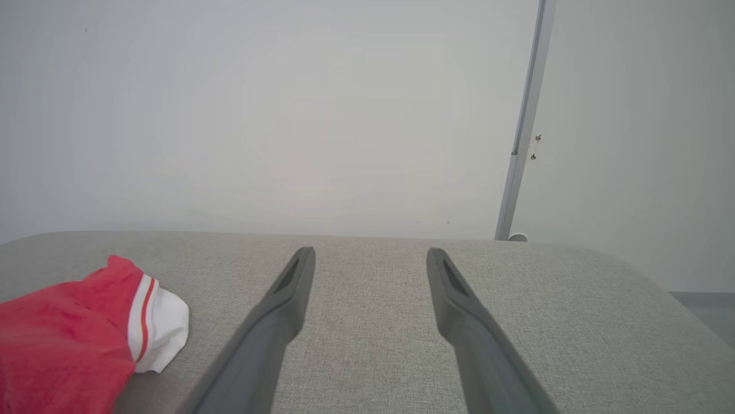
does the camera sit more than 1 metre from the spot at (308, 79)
no
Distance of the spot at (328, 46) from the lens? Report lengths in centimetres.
I'd estimate 47.6 centimetres.
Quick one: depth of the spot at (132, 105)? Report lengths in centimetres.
52.2 centimetres.
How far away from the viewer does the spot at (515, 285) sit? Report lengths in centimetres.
The spot at (515, 285) sits about 32.3 centimetres away.
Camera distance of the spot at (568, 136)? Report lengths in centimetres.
Close to 56.5 centimetres.
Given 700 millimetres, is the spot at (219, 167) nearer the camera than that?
yes
